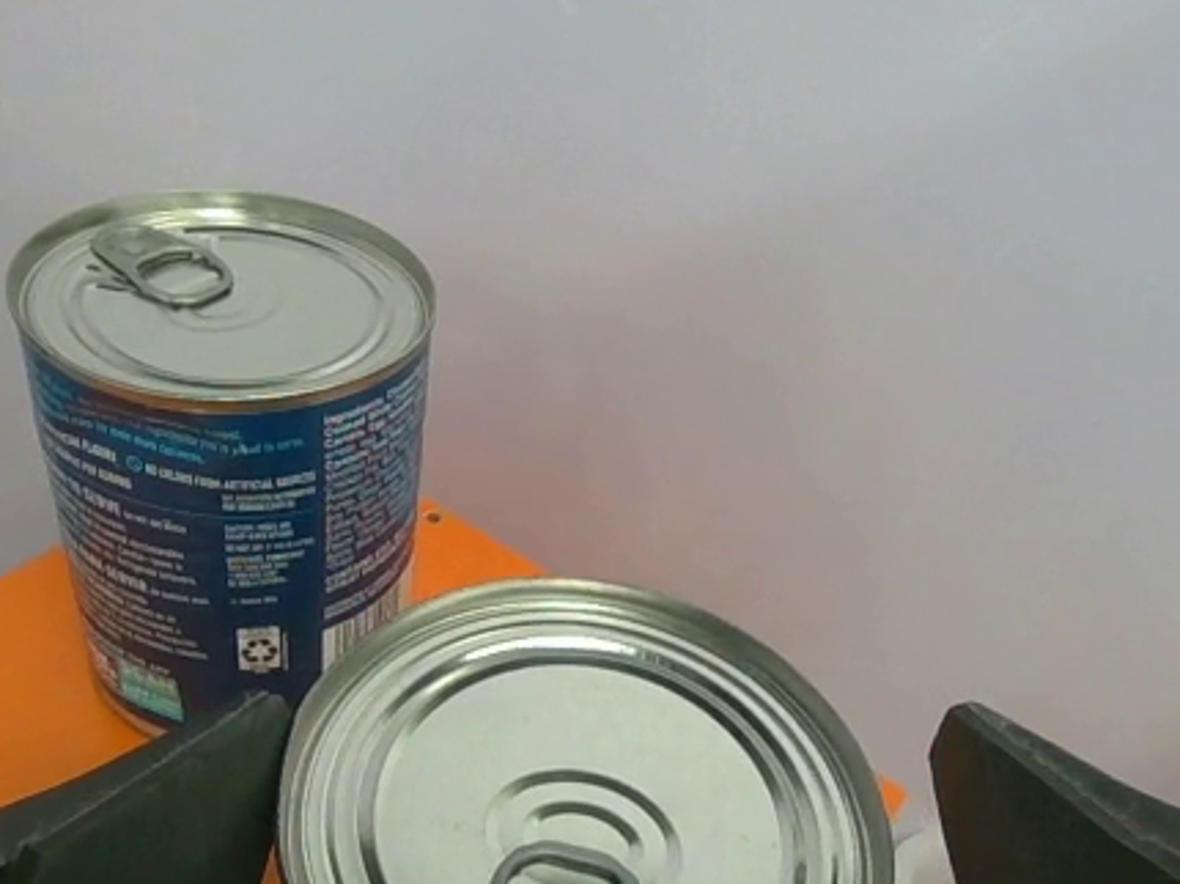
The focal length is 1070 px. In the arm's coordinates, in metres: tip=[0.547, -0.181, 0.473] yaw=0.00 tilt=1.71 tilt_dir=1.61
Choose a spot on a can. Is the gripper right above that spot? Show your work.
Can: pixel (585, 857)
Spot straight below the gripper: (588, 757)
Gap right in the picture ≈ -0.001 m
Gap up in the picture ≈ -0.018 m
Picture right, in the arm's axes = (cos(yaw), sin(yaw)) = (cos(0.00), sin(0.00)) = (1.000, 0.000)
Picture up, in the arm's axes = (-sin(yaw), cos(yaw)) = (0.000, 1.000)
Move = gap right × picture right + gap up × picture up = -0.001 × (1.000, 0.000) + (-0.018) × (0.000, 1.000) = (-0.001, -0.018) m
New position = tip + move = (0.547, -0.181) + (-0.001, -0.018) = (0.546, -0.199) m
Length of the move = √((-0.001)² + (-0.018)²) = 0.018 m
Lined up (within 0.02 m)? 0.018 < 0.02, so yes
